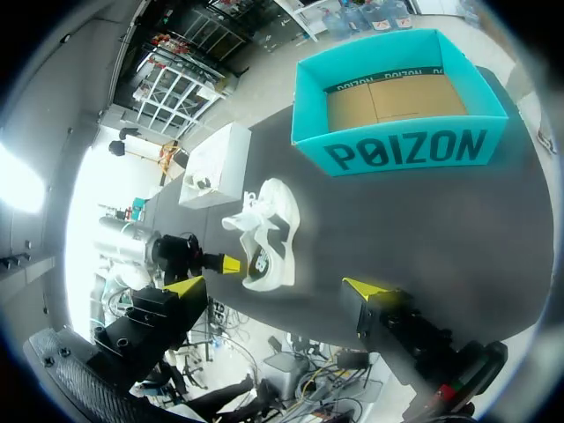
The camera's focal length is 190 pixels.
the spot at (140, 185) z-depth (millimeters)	3660
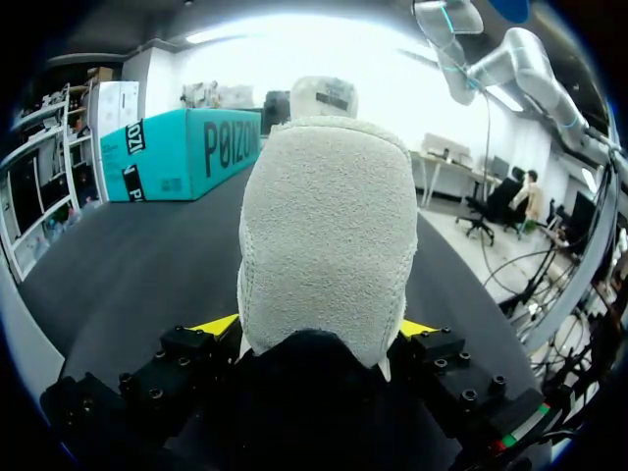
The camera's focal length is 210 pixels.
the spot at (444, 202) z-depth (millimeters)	3142
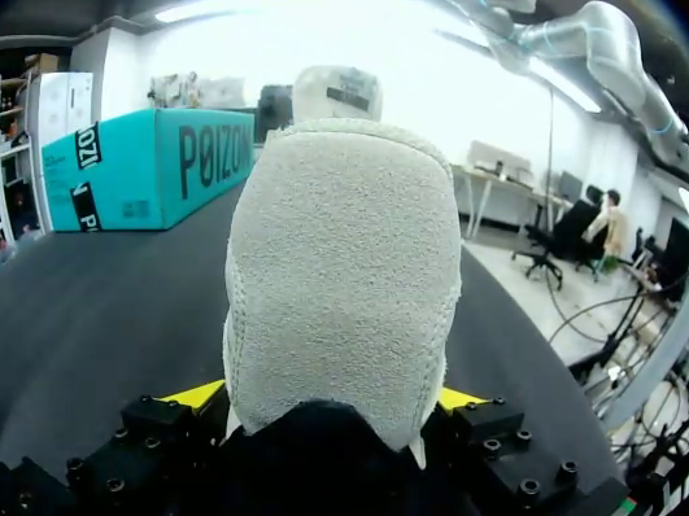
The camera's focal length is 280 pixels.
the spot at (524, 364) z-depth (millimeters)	162
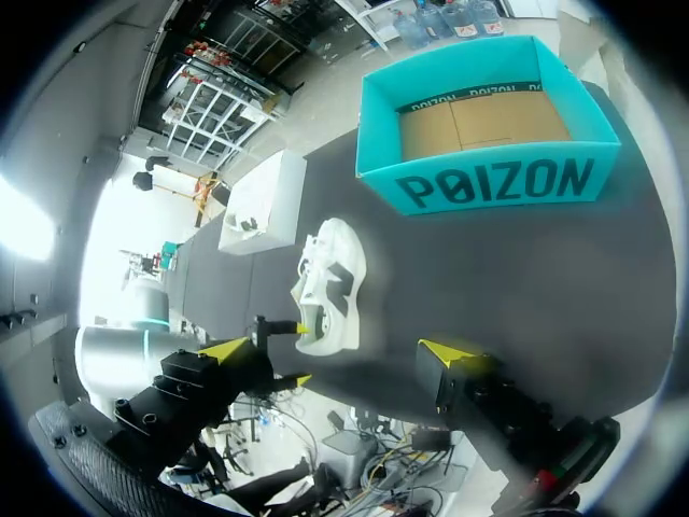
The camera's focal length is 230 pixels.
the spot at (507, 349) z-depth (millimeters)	257
